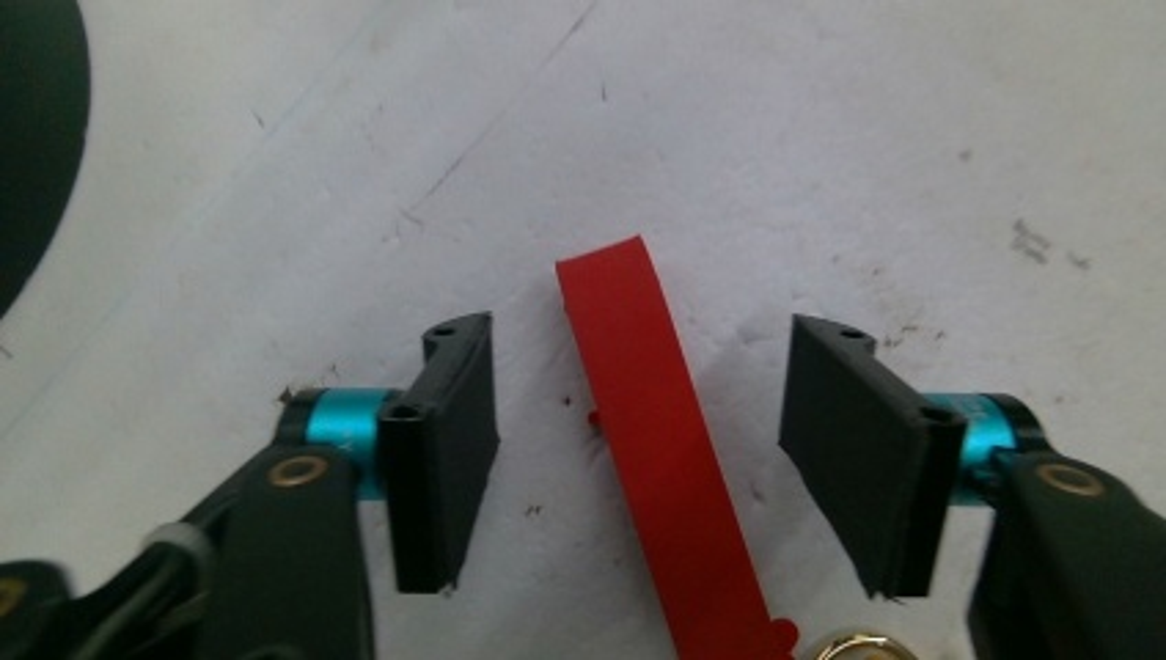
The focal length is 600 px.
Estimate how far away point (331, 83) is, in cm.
12.3
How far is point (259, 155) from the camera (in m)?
0.121
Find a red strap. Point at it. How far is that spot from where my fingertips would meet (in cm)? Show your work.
Where the fingertips would meet: pixel (634, 369), depth: about 11.4 cm
Red strap: pixel (721, 625), depth: about 9.6 cm
Forward = object depth - fingertip depth = 9.6 - 11.4 = -1.8 cm
Right of the fingertips: about 1.3 cm
Down from the fingertips: about 4.0 cm
Straight-line distance = sqrt(forward^2 + right^2 + down^2) = sqrt((-1.8)^2 + 1.3^2 + 4.0^2) = 4.6 cm
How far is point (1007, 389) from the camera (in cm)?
11.2
